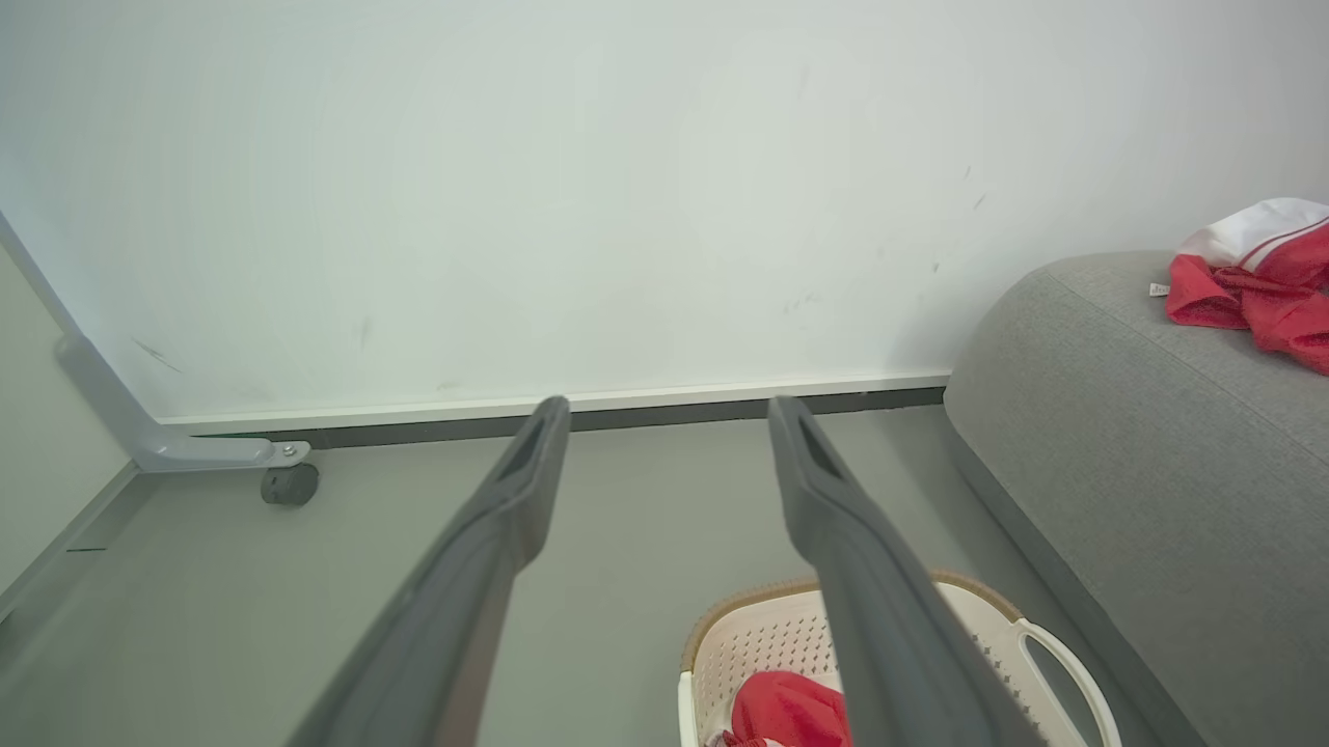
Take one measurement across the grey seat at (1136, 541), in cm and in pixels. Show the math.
Actual size: about 45.1 cm
Endpoints: (1136, 252), (1136, 701)
Size in pixels = 701 - 252 = 449 px
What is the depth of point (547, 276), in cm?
61.7
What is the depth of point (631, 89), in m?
0.508
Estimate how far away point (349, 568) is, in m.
0.582
